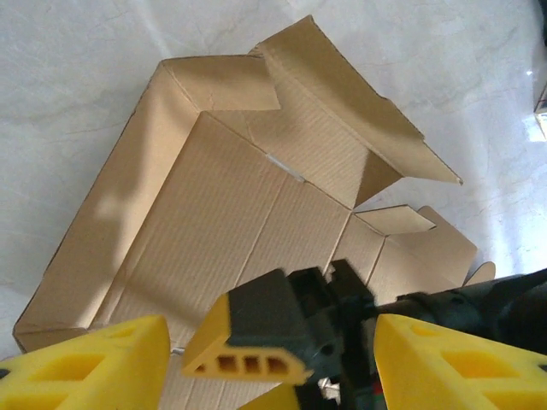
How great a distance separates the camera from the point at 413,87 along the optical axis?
1.032ft

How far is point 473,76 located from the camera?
36.3 cm

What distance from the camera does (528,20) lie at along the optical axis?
1.341 ft

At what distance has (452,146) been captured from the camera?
354 mm

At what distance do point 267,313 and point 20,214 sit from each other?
0.448 ft

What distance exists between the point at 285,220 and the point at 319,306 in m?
0.101

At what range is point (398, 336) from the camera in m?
0.077

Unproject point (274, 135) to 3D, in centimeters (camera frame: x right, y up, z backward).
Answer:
(0.4, 4.9, -23.3)

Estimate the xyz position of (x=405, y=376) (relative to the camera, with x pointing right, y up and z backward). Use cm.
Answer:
(3.1, -3.8, -7.4)

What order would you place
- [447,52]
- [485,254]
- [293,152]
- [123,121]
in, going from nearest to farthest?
[123,121] → [293,152] → [447,52] → [485,254]

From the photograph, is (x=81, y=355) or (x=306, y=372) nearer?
(x=81, y=355)

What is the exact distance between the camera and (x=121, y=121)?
0.191 m

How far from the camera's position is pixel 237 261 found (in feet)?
0.777

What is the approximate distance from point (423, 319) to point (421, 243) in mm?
192

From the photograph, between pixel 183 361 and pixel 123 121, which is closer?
pixel 183 361

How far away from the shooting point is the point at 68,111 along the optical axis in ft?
0.584

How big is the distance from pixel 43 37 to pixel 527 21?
1.688 ft

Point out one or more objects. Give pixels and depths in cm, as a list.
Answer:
- table [85, 51]: 17.9 cm
- paper box [256, 196]: 24.0 cm
